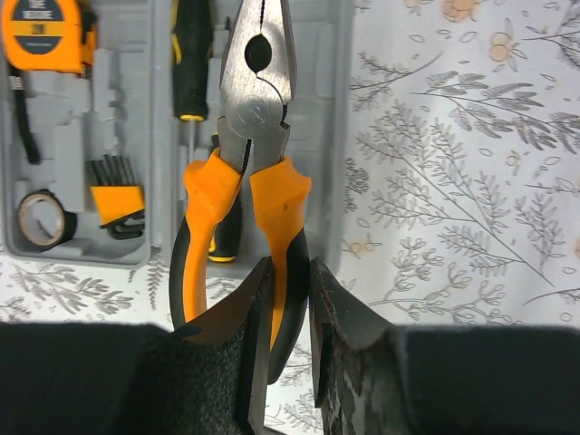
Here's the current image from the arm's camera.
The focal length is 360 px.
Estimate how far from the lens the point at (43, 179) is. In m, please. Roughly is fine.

Approximately 0.26 m.

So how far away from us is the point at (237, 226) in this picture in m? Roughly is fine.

Looks like 0.23 m.

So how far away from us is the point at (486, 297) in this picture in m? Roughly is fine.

Estimated at 0.23 m.

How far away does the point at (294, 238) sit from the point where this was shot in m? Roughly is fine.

0.13 m from the camera.

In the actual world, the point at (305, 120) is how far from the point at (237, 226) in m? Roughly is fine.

Estimated: 0.08 m.

